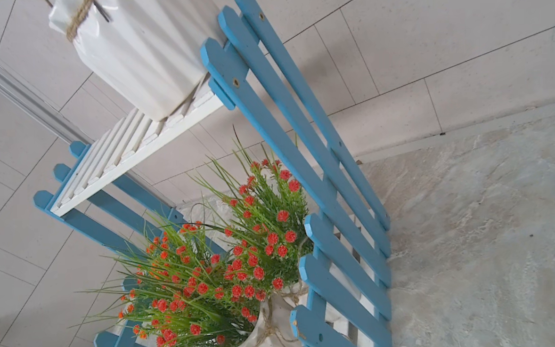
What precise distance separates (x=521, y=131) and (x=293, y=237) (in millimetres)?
312

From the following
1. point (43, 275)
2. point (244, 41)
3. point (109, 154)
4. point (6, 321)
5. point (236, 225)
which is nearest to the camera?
point (244, 41)

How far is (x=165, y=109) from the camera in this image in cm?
24.1

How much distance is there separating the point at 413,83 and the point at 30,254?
0.839 meters

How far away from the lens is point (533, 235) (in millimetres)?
297

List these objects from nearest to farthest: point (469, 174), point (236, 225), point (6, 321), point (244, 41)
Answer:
1. point (244, 41)
2. point (236, 225)
3. point (469, 174)
4. point (6, 321)

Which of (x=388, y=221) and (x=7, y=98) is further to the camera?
(x=7, y=98)

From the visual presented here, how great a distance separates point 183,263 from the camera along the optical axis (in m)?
0.344

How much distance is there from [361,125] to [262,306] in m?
0.319

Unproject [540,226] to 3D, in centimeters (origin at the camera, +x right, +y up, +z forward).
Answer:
(25.8, -4.9, 29.8)

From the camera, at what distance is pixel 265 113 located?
241 mm

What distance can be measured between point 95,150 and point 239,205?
7.69 inches

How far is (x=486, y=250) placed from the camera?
1.032ft

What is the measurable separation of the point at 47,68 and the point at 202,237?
543mm

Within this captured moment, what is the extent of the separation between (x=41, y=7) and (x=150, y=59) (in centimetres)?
49.4

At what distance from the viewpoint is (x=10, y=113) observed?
2.468ft

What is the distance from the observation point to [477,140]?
409mm

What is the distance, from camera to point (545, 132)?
358 mm

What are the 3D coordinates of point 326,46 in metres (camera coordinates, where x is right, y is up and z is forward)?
(0.066, 0.152, 0.450)

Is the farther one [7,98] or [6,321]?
[7,98]

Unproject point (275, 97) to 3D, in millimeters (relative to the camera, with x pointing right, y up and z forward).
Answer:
(-1, 54, 264)

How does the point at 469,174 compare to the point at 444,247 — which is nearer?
the point at 444,247

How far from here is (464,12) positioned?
1.214 feet
